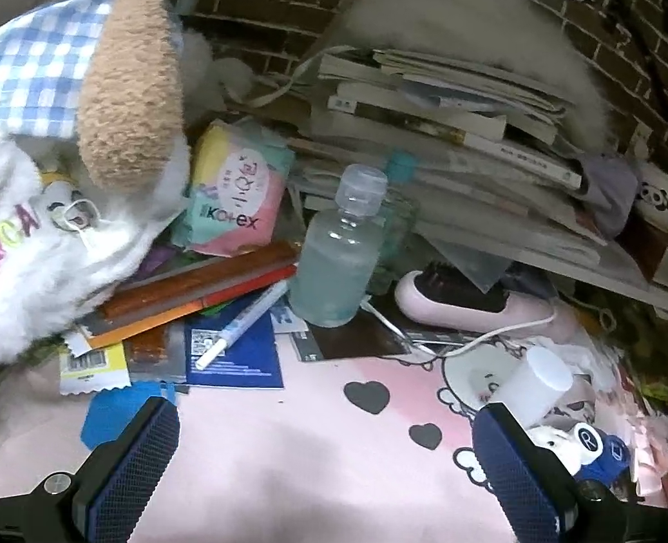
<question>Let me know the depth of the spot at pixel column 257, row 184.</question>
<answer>26.9 cm</answer>
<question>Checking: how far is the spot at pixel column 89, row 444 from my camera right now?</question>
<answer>14.3 cm</answer>
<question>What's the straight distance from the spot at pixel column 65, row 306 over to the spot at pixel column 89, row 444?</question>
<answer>6.4 cm</answer>
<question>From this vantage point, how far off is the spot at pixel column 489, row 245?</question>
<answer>31.0 cm</answer>
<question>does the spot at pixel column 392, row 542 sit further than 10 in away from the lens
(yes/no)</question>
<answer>no</answer>
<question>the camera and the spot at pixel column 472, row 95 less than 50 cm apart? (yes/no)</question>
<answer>yes</answer>
